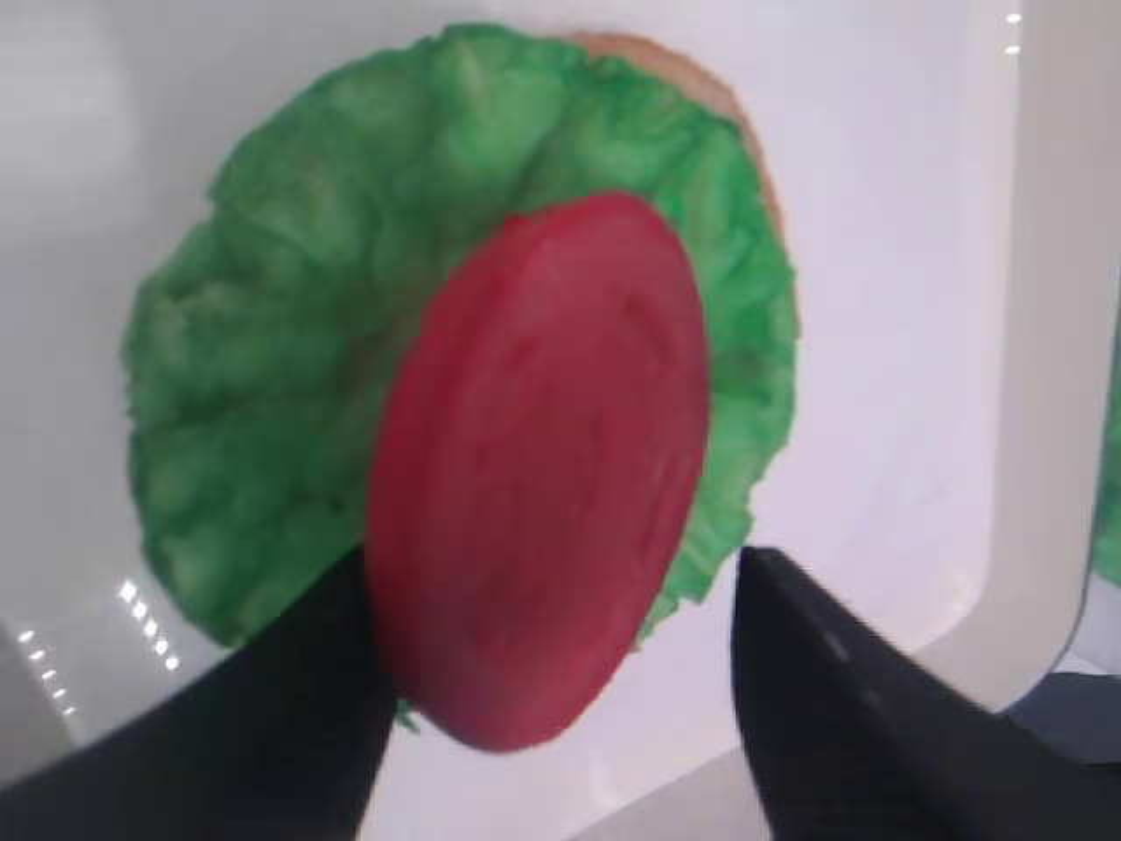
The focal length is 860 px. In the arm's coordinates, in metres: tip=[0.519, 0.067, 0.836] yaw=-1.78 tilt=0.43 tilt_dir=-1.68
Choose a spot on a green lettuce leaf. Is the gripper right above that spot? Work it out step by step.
Green lettuce leaf: pixel (281, 351)
Going straight down, the gripper lands at: (569, 579)
Offset right in the picture ≈ -0.032 m
Offset up in the picture ≈ 0.030 m
Picture right, in the arm's axes = (cos(yaw), sin(yaw)) = (cos(-1.78), sin(-1.78)) = (-0.208, -0.978)
Picture up, in the arm's axes = (-sin(yaw), cos(yaw)) = (0.978, -0.208)
Move = offset right × picture right + offset up × picture up = -0.032 × (-0.208, -0.978) + 0.030 × (0.978, -0.208) = (0.036, 0.025) m
Goal = tip + move = (0.519, 0.067) + (0.036, 0.025) = (0.555, 0.092) m
Length of the move = √(0.036² + 0.025²) = 0.044 m
Lined up (within 0.02 m)? 0.044 ≥ 0.02, so no
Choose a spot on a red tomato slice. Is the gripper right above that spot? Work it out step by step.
Red tomato slice: pixel (545, 465)
Going straight down, the gripper lands at: (569, 579)
Offset right in the picture ≈ -0.005 m
Offset up in the picture ≈ 0.019 m
Picture right, in the arm's axes = (cos(yaw), sin(yaw)) = (cos(-1.78), sin(-1.78)) = (-0.208, -0.978)
Picture up, in the arm's axes = (-sin(yaw), cos(yaw)) = (0.978, -0.208)
Move = offset right × picture right + offset up × picture up = -0.005 × (-0.208, -0.978) + 0.019 × (0.978, -0.208) = (0.020, 0.001) m
Goal = tip + move = (0.519, 0.067) + (0.020, 0.001) = (0.539, 0.068) m
Length of the move = √(0.020² + 0.001²) = 0.02002 m
Lined up (within 0.02 m)? 0.02002 ≥ 0.02, so no
